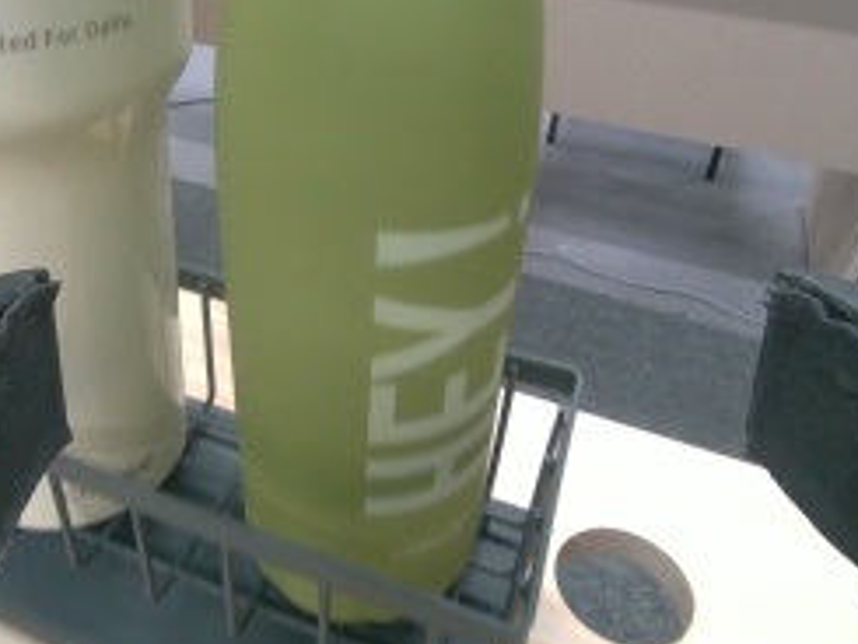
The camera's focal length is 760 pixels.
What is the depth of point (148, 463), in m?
0.245
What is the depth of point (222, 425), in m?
0.295
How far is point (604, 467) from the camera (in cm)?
33.1
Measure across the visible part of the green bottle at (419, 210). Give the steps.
Real span ≈ 6.2 cm
Endpoints: (222, 210), (527, 210)
Apparent span = 527 - 222 = 305 px
